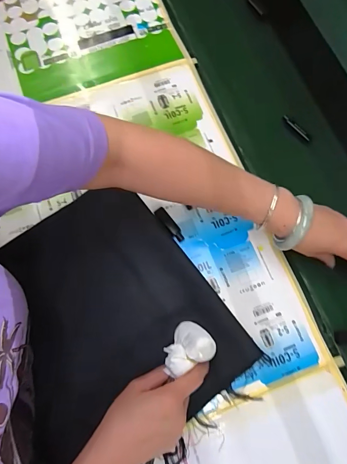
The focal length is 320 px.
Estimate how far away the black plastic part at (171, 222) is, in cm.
45.3
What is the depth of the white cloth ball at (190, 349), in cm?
37.3
